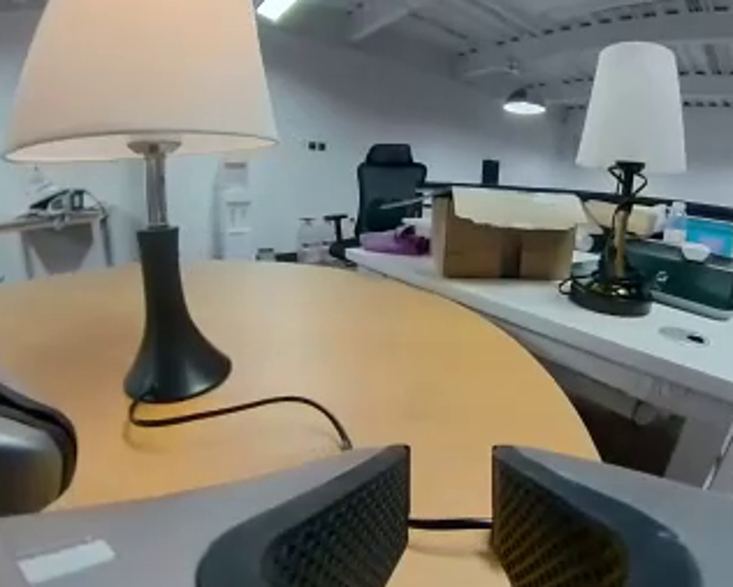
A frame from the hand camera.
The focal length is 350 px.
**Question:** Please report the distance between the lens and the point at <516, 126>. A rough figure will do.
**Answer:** About 5.2 m from the camera.

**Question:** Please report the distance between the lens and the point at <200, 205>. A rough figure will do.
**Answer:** About 3.5 m from the camera.

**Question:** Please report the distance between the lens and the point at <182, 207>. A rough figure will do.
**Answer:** About 3.4 m from the camera.

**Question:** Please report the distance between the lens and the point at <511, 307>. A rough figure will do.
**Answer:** About 0.5 m from the camera.

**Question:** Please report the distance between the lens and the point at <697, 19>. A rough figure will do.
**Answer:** About 1.8 m from the camera.

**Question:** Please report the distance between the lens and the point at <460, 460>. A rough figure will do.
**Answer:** About 0.2 m from the camera.

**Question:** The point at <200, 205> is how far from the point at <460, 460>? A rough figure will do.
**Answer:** Looks like 3.9 m.

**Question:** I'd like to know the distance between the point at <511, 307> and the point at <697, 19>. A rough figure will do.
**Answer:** About 4.0 m.

